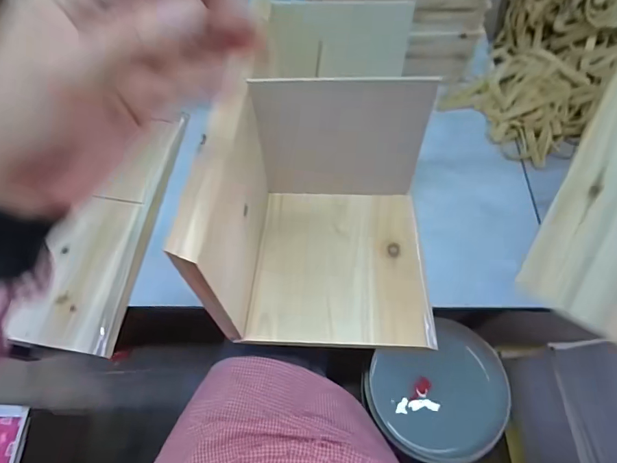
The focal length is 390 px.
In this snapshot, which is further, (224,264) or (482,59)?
(482,59)

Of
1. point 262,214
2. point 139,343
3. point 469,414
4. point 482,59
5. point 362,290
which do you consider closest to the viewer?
point 362,290

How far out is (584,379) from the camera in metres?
0.571

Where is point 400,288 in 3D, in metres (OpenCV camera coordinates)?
(0.110, 0.069, 0.471)

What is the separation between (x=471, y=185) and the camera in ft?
1.721

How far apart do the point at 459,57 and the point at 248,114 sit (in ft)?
1.260

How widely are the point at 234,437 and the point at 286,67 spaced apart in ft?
1.568

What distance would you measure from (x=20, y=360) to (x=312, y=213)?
3.670 ft

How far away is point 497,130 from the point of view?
57.6cm

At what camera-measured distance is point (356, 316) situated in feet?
1.511

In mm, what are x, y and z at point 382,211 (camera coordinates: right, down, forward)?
(98, -26, 518)

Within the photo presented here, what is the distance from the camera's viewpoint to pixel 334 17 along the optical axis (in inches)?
18.99

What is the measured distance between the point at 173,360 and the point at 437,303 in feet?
2.796

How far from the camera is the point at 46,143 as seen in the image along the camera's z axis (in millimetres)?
171

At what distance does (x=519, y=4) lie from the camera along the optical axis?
0.635 m

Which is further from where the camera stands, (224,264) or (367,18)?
(367,18)

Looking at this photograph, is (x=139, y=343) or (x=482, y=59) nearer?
(x=482, y=59)

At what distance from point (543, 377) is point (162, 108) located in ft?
2.243

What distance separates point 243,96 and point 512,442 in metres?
0.791

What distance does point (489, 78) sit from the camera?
0.610m

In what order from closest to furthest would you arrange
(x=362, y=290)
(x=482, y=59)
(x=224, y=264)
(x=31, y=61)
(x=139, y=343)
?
(x=31, y=61) < (x=224, y=264) < (x=362, y=290) < (x=482, y=59) < (x=139, y=343)

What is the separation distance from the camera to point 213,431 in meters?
0.481

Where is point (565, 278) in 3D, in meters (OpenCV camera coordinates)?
(0.170, 0.031, 0.259)
